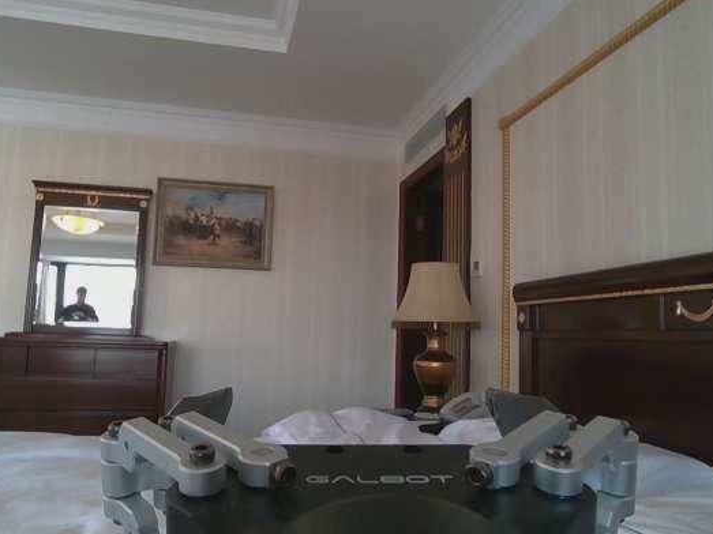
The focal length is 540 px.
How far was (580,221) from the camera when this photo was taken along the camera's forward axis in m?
1.976

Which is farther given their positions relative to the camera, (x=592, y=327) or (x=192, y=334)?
(x=192, y=334)

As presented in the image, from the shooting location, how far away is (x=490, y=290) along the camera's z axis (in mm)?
2585

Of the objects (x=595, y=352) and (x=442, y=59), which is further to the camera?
(x=442, y=59)

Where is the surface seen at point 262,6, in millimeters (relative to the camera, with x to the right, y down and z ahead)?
(-484, -1344, 2742)

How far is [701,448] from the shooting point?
136.4cm

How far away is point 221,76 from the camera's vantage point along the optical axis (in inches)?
127.65

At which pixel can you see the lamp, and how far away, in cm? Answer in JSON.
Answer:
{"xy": [435, 330], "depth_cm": 261.3}

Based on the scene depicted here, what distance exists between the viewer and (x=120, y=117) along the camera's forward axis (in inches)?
142.33

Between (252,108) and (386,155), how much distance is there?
1052 millimetres

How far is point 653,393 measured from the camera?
153.0 cm

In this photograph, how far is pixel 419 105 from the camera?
358.9 centimetres

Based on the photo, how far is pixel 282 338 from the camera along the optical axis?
372.8 centimetres

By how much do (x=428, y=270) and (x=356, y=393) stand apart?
5.057 ft

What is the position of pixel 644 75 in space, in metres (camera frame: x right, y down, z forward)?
(0.902, -0.602, 1.715)

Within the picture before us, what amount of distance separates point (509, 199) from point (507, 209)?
0.143ft

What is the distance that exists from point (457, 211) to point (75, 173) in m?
2.524

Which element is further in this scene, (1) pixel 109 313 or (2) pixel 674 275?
(1) pixel 109 313
